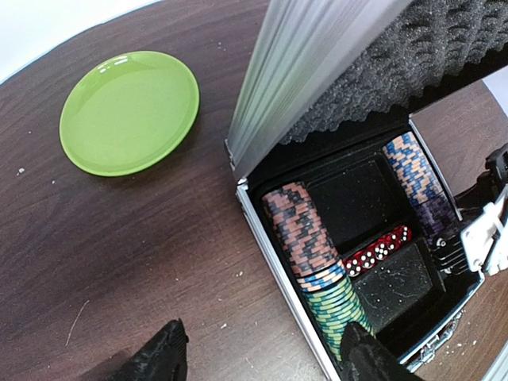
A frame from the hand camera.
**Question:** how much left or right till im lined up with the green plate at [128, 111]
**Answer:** Maybe 14.0 cm left.

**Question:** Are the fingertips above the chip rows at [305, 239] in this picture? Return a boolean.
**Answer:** False.

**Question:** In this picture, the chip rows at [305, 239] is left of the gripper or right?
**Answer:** I'd say right.

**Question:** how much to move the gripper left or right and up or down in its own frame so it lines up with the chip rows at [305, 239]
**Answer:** Move 3.1 cm right and 2.1 cm down.

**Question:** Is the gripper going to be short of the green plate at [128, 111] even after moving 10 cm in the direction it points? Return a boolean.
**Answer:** true

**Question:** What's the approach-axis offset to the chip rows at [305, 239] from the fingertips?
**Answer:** Approximately 10.2 cm.

